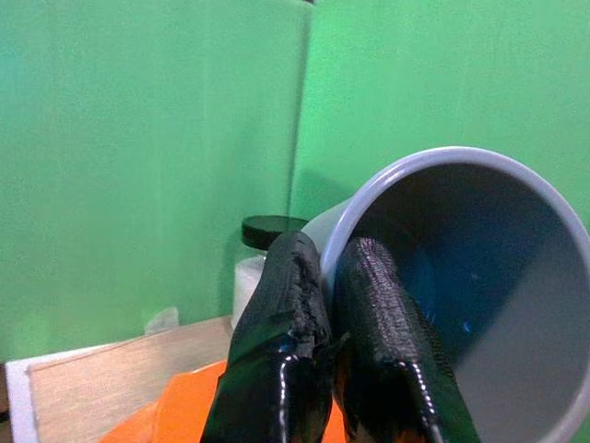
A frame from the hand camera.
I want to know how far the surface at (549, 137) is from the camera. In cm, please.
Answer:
30 cm, roughly.
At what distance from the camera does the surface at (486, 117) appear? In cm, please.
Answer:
Estimated at 34 cm.
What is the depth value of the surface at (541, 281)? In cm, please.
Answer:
It's 10 cm away.
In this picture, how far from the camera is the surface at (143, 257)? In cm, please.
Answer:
Estimated at 47 cm.
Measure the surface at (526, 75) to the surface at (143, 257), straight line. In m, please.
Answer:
approx 0.45 m
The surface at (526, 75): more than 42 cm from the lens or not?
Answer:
no
